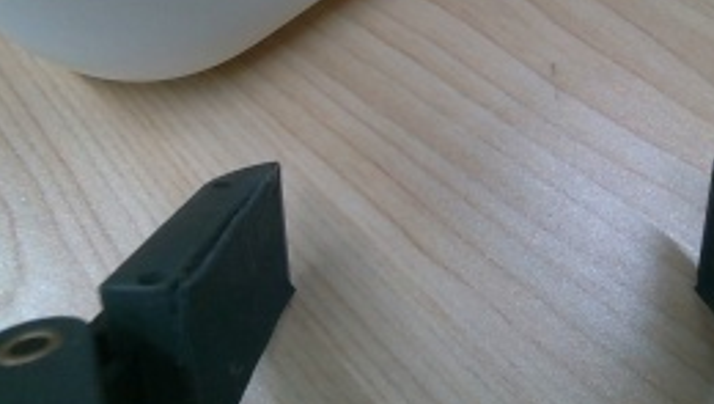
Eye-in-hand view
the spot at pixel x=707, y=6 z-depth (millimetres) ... 124
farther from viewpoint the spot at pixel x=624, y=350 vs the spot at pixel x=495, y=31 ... spot at pixel x=495, y=31
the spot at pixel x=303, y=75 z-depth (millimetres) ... 128
